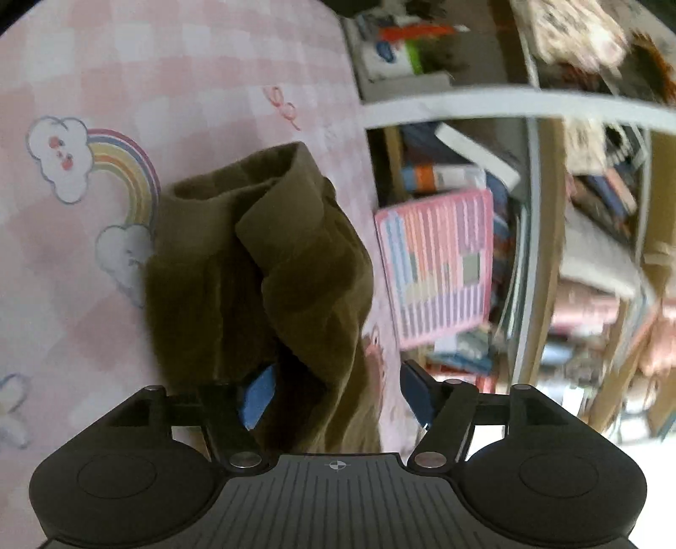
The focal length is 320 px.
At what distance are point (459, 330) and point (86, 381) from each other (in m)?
0.655

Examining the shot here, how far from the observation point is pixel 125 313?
0.366 ft

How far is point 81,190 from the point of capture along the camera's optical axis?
8.8 cm

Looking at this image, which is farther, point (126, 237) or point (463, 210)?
point (463, 210)

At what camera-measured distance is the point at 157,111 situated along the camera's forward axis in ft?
0.388

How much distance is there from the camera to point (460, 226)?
0.503 metres

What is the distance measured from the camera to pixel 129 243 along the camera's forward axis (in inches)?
4.46

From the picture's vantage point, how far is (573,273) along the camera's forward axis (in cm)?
44.1

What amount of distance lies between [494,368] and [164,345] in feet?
2.869

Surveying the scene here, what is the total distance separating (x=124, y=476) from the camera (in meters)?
0.045

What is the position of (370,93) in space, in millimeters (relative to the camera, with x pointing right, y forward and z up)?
(56, 475, 349)

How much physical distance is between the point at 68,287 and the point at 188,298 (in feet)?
0.201

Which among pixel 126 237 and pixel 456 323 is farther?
pixel 456 323

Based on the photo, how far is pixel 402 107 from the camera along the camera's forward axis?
0.416 m

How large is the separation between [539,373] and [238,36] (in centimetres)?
79.4

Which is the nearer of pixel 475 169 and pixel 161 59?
pixel 161 59

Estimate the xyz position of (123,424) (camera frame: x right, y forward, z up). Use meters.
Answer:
(-0.063, 0.070, -0.039)

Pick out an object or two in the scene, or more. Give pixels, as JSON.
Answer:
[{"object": "olive garment", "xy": [261, 270]}]
